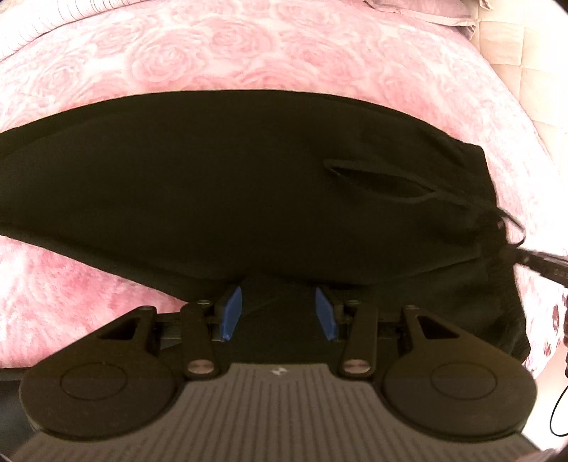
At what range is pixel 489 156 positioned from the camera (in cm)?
33.8

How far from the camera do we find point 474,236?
0.25 metres

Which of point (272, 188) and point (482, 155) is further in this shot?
point (482, 155)

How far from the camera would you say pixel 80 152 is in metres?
0.21

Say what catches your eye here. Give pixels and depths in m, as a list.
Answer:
- pocket slit (376, 181): 0.248 m
- pink blanket (248, 53): 0.307 m

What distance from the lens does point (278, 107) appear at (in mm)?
266

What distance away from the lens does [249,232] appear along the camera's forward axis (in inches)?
8.47

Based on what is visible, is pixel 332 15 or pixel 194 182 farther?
pixel 332 15

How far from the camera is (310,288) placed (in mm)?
203

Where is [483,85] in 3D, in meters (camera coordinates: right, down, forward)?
(0.482, -0.345, 0.426)

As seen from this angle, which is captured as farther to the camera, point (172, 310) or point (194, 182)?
point (194, 182)

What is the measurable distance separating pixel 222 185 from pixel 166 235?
65 mm

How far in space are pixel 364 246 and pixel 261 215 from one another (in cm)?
9.3

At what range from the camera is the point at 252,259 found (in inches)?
8.19

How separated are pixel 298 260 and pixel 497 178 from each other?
0.37 m

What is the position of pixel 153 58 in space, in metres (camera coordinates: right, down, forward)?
(-0.176, -0.236, 0.282)

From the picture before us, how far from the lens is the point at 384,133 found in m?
0.28

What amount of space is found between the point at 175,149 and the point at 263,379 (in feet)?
0.74
